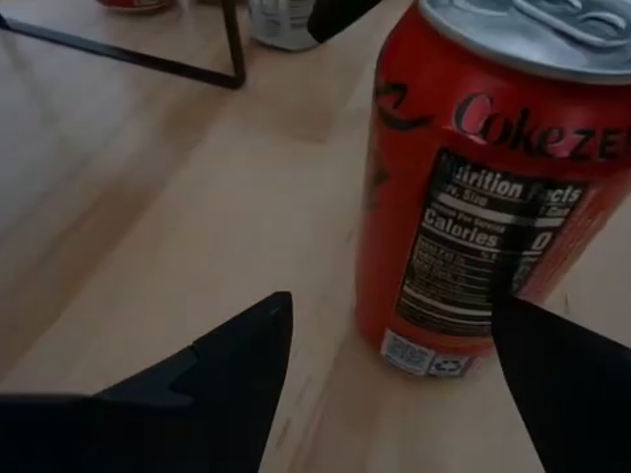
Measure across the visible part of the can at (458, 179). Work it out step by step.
Actual size ≈ 5.4 cm
Edges: (367, 171), (627, 196)
Apparent size = sqrt((627 - 367)^2 + (196 - 171)^2) = 261 px
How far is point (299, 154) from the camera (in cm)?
23.6
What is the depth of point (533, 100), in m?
0.070
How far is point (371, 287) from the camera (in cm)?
13.0
